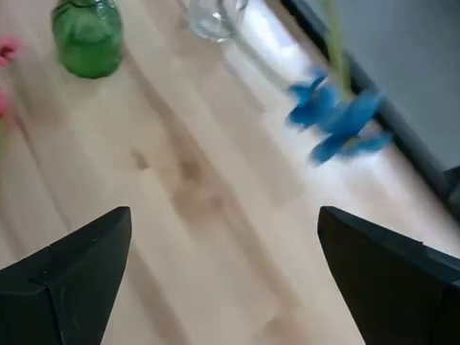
**Question:** With zero at the image's left edge, would a horizontal ruler reading at the green vase exceed one at the pink blossom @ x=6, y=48?
**Answer:** yes

**Question:** Drag the pink blossom horizontally toward the nearest side edge of the frame. Which of its sides is at the front, left or right?
**Answer:** left

**Question:** Where would the green vase land, top or bottom, once the image is given a quarter-turn counterclockwise?
**Answer:** bottom

